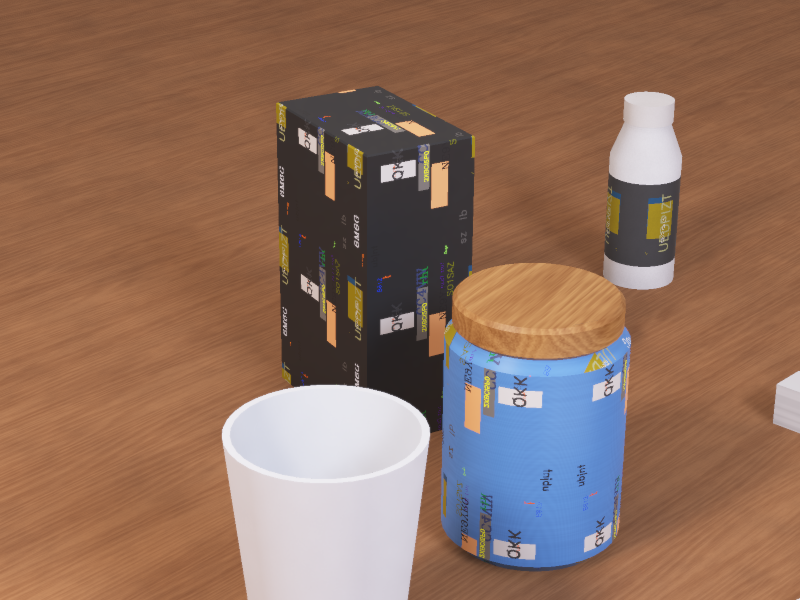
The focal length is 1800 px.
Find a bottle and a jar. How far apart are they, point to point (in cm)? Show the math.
Bottle: at (643, 195), depth: about 107.6 cm
Jar: at (534, 415), depth: about 77.0 cm
Difference in the image plane: about 14.3 cm
Depth difference = 107.6 - 77.0 = 30.6 cm
Total distance = sqrt(difference in the image plane^2 + depth difference^2) = sqrt(14.3^2 + 30.6^2) = 33.8 cm
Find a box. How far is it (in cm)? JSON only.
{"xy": [371, 242], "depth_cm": 86.5}
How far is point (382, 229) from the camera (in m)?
0.866
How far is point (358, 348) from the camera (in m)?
0.895
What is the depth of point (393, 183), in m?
0.860
